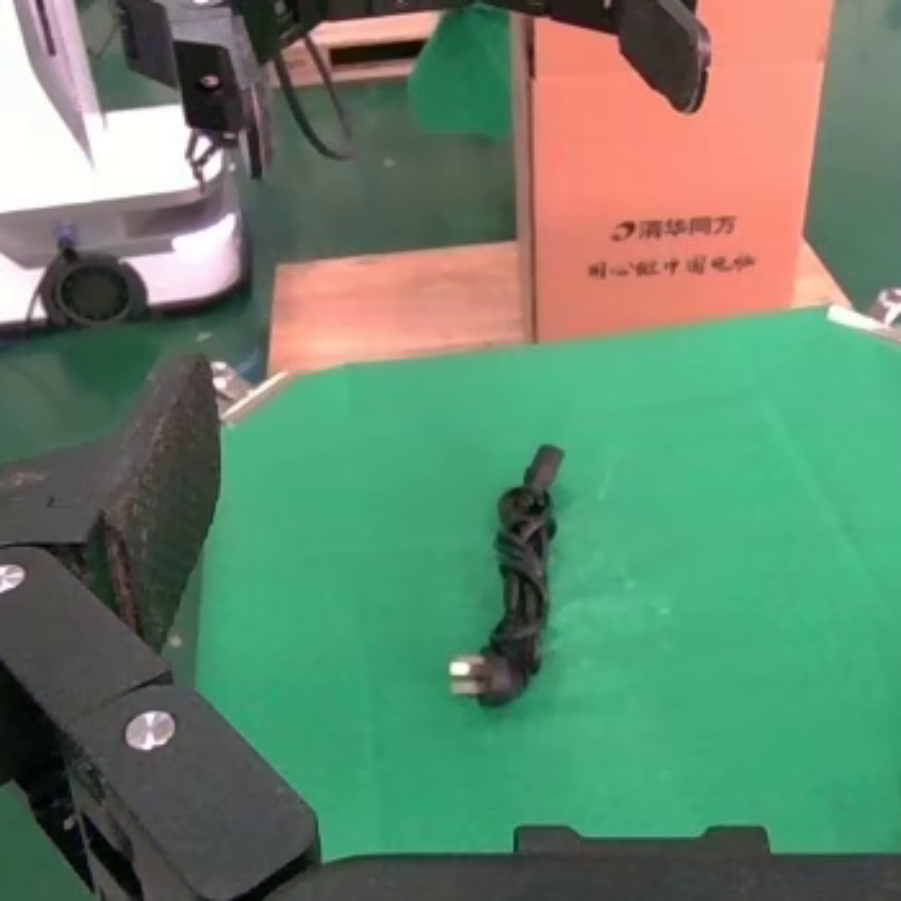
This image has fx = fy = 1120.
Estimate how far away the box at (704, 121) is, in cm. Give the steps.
Actual size ≈ 38.8 cm
Endpoints: (519, 121), (817, 121)
Size in the image = 817 - 519 = 298 px
Depth = focal length · actual size / size in the image = 1120 · 38.8 / 298 = 145.8 cm
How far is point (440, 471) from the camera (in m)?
0.817
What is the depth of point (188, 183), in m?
2.042
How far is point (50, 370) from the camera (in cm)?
201.1
